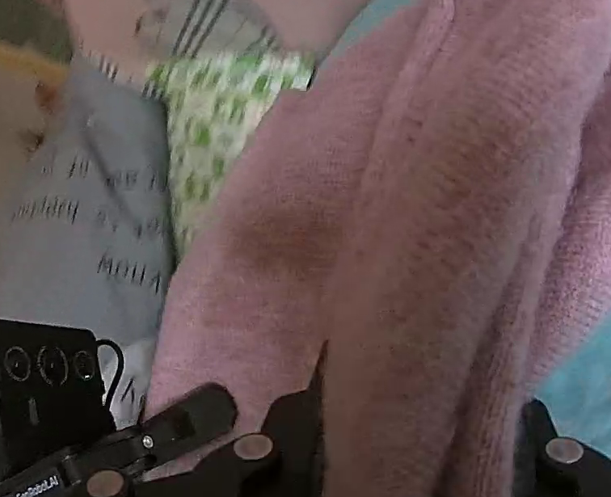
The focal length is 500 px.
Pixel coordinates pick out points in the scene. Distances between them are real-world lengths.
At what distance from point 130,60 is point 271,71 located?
0.733ft

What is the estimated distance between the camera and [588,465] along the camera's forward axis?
66 millimetres

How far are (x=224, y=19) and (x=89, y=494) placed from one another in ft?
1.576

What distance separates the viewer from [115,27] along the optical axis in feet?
1.722

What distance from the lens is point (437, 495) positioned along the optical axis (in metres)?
0.076

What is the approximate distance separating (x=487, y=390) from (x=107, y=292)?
622mm

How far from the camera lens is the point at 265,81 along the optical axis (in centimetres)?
52.6

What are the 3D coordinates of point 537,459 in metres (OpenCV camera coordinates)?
(0.038, 0.037, 0.073)

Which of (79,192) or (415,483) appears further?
(79,192)

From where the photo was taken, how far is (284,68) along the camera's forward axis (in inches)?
20.32

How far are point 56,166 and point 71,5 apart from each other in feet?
0.863

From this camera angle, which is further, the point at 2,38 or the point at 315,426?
the point at 2,38

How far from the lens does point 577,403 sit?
15.7 centimetres

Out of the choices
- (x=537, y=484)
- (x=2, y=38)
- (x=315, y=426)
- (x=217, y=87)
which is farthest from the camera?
(x=2, y=38)

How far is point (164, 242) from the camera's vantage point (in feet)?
2.169

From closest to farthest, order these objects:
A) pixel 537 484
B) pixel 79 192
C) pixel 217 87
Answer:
pixel 537 484
pixel 217 87
pixel 79 192

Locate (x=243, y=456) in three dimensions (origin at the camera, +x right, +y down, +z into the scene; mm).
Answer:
(-12, 35, 80)

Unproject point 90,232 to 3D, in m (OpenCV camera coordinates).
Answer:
(-0.298, -0.020, 0.644)

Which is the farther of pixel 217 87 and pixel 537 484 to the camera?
pixel 217 87

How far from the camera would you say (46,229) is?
0.652m

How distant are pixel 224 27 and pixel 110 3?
0.457ft

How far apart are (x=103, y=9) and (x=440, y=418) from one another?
570 millimetres

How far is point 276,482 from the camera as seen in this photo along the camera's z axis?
7.8 centimetres
